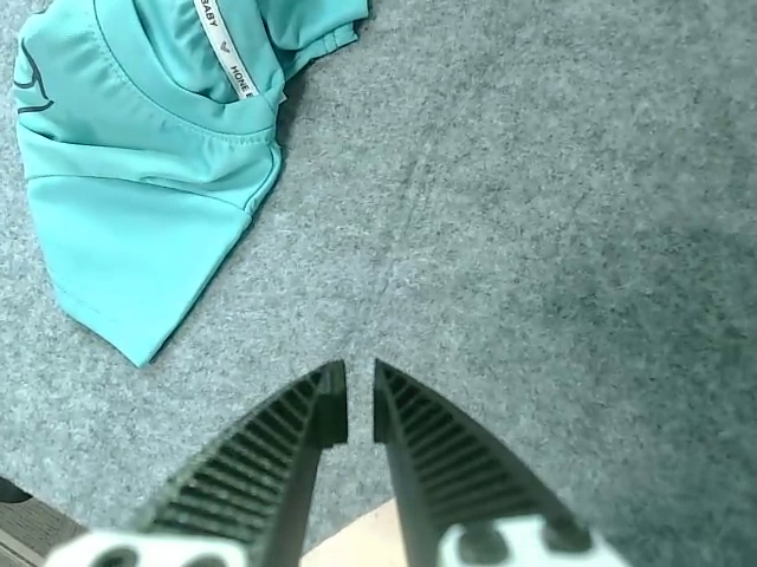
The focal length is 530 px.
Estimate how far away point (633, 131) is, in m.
0.251
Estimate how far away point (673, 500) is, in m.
0.225
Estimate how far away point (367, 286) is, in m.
0.271
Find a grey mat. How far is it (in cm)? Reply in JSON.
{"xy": [568, 178], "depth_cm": 25.5}
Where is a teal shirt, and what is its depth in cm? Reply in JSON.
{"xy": [131, 178], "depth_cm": 29.2}
